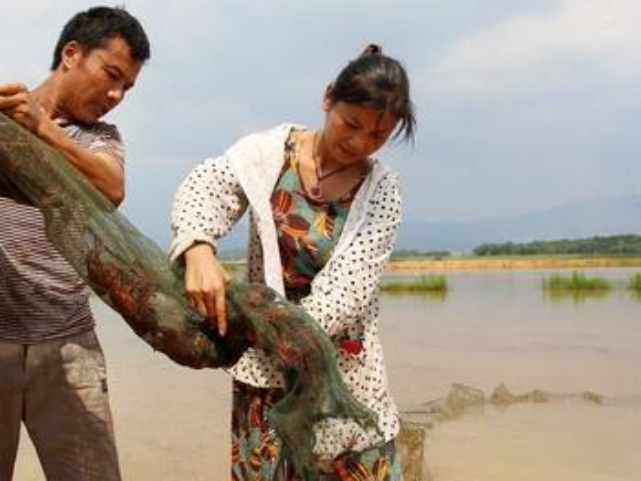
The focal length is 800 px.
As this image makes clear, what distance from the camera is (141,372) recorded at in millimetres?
8428

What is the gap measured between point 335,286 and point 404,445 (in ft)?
7.06

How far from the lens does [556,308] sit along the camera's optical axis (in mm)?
17366

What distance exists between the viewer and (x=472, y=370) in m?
8.83

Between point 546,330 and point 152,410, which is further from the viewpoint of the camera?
point 546,330

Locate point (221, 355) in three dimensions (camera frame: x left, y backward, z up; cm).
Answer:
(20, -160, -23)

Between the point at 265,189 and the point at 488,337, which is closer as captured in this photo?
the point at 265,189

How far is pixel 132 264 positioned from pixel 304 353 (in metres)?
0.39

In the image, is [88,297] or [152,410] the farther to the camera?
[152,410]

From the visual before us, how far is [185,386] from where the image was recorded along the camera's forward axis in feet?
24.8

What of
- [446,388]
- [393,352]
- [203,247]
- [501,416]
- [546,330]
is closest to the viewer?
[203,247]

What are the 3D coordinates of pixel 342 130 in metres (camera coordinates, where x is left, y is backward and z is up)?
(-0.05, -1.73, 0.24)

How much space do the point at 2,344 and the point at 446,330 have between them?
1111 centimetres

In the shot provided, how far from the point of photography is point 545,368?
8988 millimetres

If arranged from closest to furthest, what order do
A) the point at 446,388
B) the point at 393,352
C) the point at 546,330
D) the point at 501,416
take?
the point at 501,416 → the point at 446,388 → the point at 393,352 → the point at 546,330

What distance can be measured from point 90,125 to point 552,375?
7228 millimetres

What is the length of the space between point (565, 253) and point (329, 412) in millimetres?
69020

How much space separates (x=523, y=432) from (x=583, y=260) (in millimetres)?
48863

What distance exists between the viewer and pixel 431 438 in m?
5.62

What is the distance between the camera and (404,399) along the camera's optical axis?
7.11 metres

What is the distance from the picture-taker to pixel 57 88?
215 cm

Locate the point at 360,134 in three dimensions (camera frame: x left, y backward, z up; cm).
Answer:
(-8, -171, 22)

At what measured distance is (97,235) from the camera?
1600 mm
